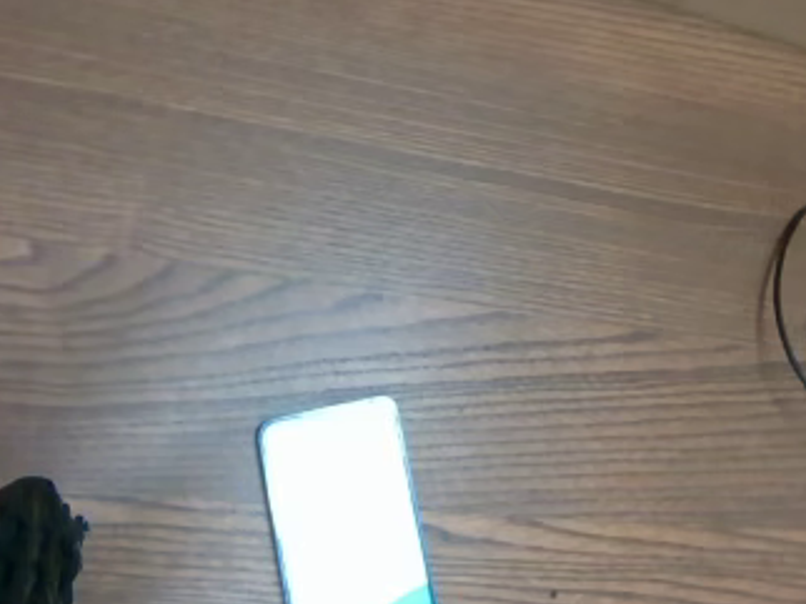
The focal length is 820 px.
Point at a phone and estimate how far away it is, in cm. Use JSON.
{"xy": [339, 479], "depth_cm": 42.9}
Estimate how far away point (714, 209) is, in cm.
58.5
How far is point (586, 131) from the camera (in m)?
0.56
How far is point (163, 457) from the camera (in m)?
0.41
